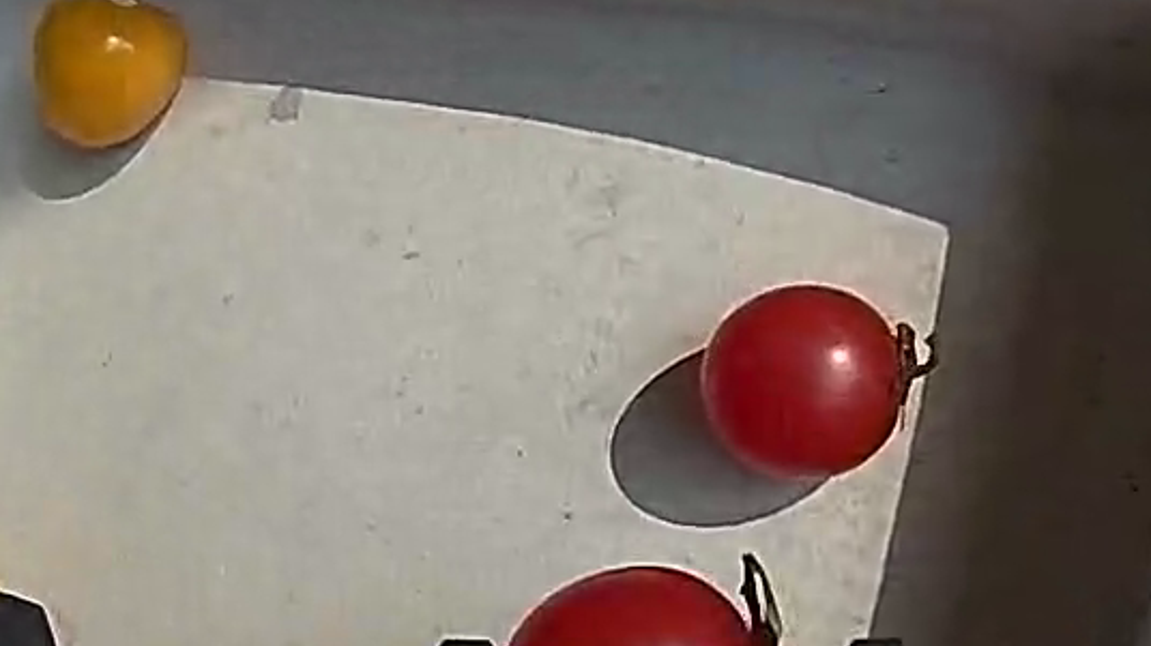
Would the yellow-orange tomato at [106, 52] be cut away before the middle if you cropped the photo bit by bit from its left side? yes
To push the red tomato at [808, 372] away from the yellow-orange tomato at [106, 52], which side of the red tomato at [808, 372] does my hand go on, left or right, from the camera's view? left
Imagine arms parked at each side of the frame. Which arm, right or left, would need to stretch more to reach the red tomato at [808, 372]? left
